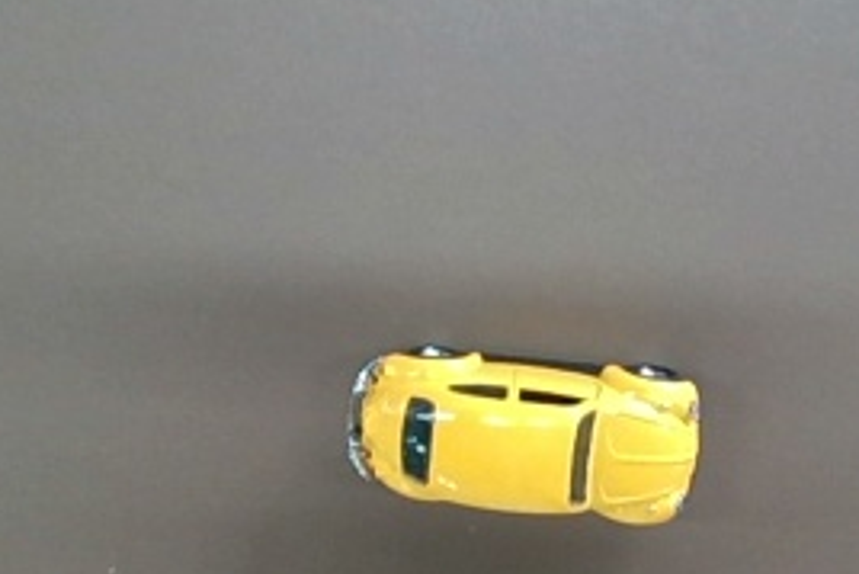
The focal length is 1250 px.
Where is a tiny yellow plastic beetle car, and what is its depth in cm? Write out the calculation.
Position in the image: (524, 431)
Endpoints: (352, 419), (696, 451)
Apparent size = √((696 − 352)² + (451 − 419)²) = 345 px
True size ≈ 10.8 cm
Depth = focal length × true size / apparent size = 1250 × 10.8 / 345 = 39.1 cm
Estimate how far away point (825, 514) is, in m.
0.407
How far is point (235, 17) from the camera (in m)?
0.383
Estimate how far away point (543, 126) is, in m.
0.387
